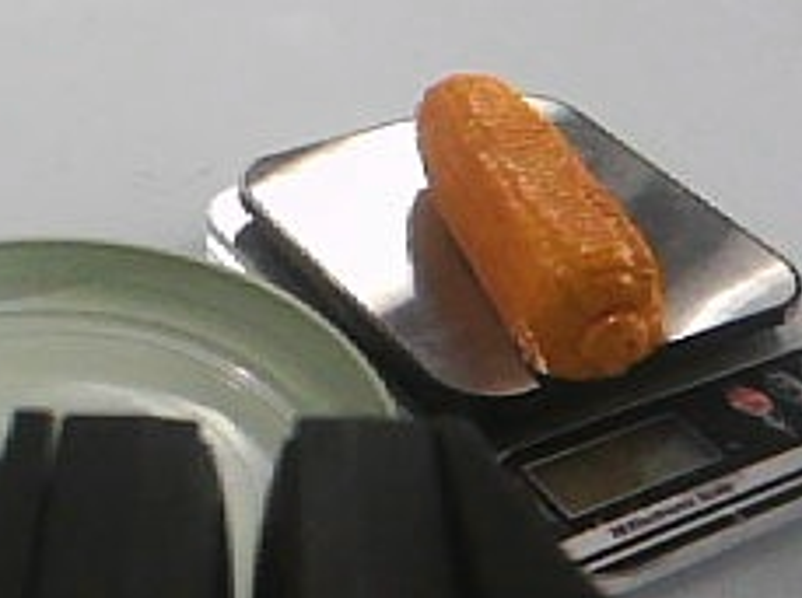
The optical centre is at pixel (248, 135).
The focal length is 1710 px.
position of the corn wrt camera, x right, y down, z forward, units centimeters? (8.5, 3.3, 46.5)
